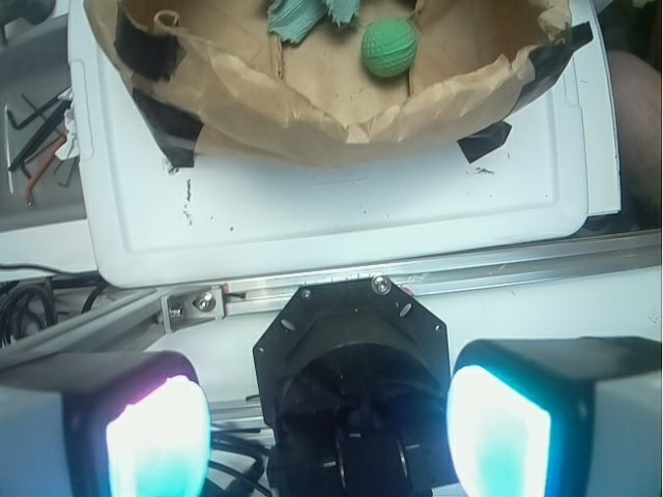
From the viewpoint of this photo, the surface at (x=309, y=89) is 25.8 centimeters away.
distance from the surface at (x=202, y=364) to the surface at (x=337, y=283) is roughly 14.3 centimeters
From the viewpoint of this photo, the surface at (x=202, y=364) is 30.4 centimeters away.
Measured from the camera, the surface at (x=320, y=40) is 25.8 centimeters away.
The distance from the surface at (x=309, y=89) to the surface at (x=572, y=71) is 23.2 centimeters.
The estimated distance from the surface at (x=320, y=40) to the surface at (x=623, y=193) is 29.2 centimeters.
